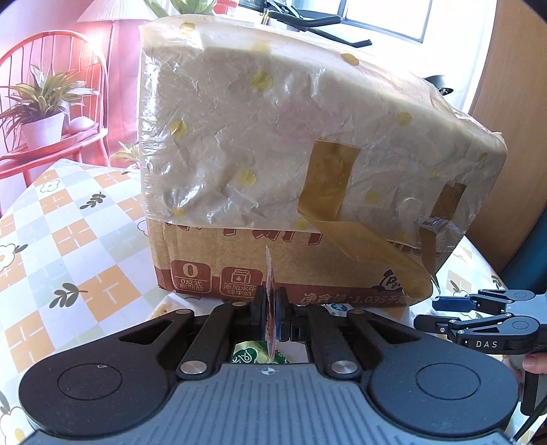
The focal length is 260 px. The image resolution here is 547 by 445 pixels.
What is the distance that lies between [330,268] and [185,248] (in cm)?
12.0

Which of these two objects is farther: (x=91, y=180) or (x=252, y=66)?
(x=91, y=180)

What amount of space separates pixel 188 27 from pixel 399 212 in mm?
184

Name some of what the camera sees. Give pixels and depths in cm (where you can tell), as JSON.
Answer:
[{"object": "potted plant", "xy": [45, 119]}, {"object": "tall cardboard box", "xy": [307, 171], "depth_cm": 15.0}, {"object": "thin orange-red snack packet", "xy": [269, 274]}, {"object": "green packet", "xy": [253, 356]}]

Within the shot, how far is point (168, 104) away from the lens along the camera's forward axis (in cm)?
12.2

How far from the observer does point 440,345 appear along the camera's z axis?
0.061m

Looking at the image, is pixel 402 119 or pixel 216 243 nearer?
pixel 402 119

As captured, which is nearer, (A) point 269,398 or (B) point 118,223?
(A) point 269,398

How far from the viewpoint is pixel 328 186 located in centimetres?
15.7

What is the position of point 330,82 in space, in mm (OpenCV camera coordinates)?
(30, -74, 110)

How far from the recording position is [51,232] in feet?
0.805

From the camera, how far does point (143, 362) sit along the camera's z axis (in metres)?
0.059

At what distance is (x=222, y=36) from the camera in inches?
3.99

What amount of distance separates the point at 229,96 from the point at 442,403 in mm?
151

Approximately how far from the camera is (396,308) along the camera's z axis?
0.262 metres

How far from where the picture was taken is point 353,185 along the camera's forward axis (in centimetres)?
15.7

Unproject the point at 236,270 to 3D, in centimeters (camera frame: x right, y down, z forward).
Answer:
(-2.7, 3.1, 20.7)

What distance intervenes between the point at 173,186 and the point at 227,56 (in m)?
0.086
